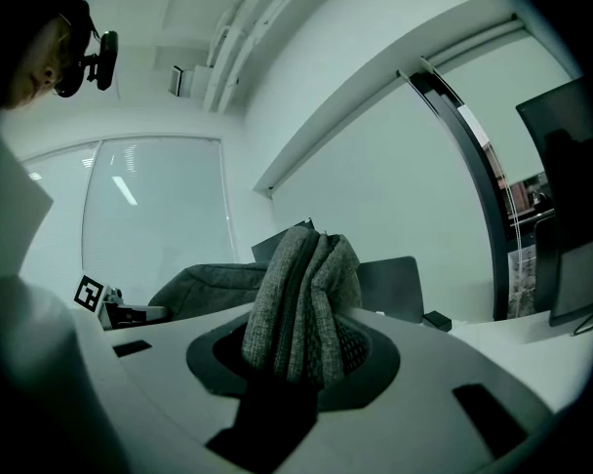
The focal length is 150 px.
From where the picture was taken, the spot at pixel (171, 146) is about 92.5 cm away.
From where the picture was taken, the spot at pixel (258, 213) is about 127.6 cm away.
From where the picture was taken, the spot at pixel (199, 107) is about 108.6 cm away.
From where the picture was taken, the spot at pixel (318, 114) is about 63.1 cm away.
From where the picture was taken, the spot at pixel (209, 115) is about 114.7 cm away.
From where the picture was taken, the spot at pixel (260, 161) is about 111.5 cm away.
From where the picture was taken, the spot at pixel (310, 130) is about 73.6 cm away.
